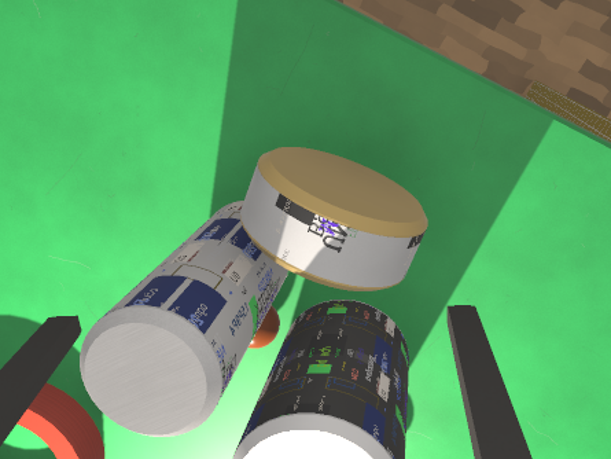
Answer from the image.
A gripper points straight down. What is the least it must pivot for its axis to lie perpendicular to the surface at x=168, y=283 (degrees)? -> Roughly 90 degrees.
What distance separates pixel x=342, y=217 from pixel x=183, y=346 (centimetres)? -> Roughly 7.7 centimeters.
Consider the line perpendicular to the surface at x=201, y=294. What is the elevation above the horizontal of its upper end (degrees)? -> Roughly 0 degrees.
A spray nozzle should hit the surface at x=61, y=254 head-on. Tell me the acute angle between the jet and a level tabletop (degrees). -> Roughly 90 degrees.
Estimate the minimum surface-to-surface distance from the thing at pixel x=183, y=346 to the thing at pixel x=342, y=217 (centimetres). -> Roughly 0.7 centimeters.
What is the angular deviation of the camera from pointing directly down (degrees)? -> Roughly 23 degrees.
